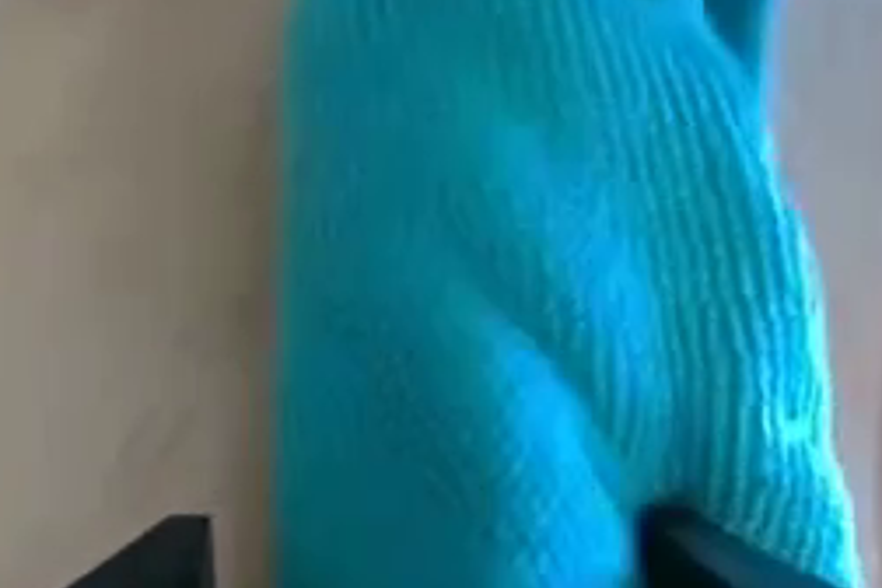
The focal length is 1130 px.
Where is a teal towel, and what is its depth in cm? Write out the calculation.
Location: (558, 313)
Edges: (281, 315), (820, 315)
Span in pixels = 820 − 281 = 539 px
True span ≈ 5.1 cm
Depth = focal length × true span / span in pixels = 1130 × 5.1 / 539 = 10.7 cm
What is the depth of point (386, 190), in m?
0.111
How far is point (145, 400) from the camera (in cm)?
11.7
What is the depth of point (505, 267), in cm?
10.4
